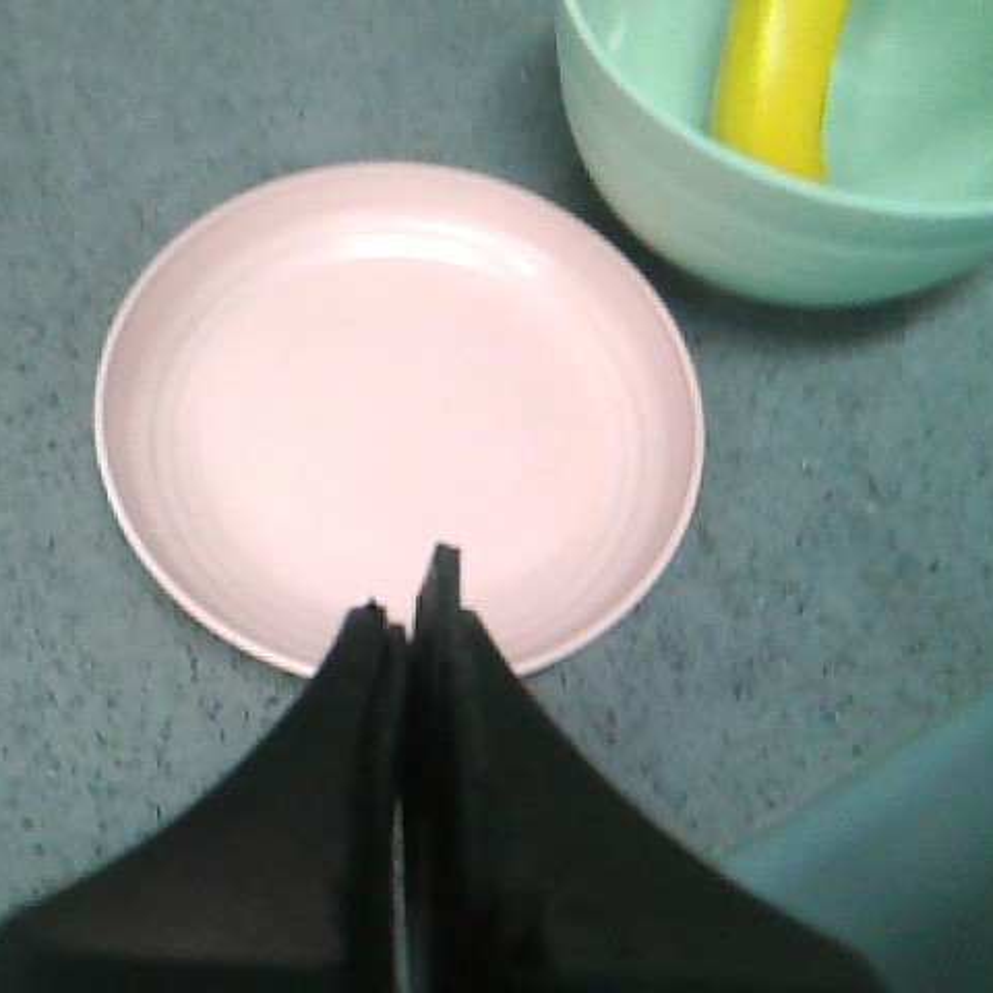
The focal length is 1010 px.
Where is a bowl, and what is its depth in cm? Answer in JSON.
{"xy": [952, 129], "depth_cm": 39.2}
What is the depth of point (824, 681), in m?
0.320
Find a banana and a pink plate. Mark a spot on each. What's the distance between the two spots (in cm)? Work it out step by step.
Banana: at (778, 56), depth ≈ 37.8 cm
Pink plate: at (383, 360), depth ≈ 36.7 cm
Gap across the image ≈ 18.5 cm
Depth gap = 37.8 - 36.7 = 1.1 cm
Straight-line distance = sqrt(gap across the image^2 + depth gap^2) = sqrt(18.5^2 + 1.1^2) = 18.5 cm
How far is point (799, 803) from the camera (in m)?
0.300
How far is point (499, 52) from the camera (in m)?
0.464
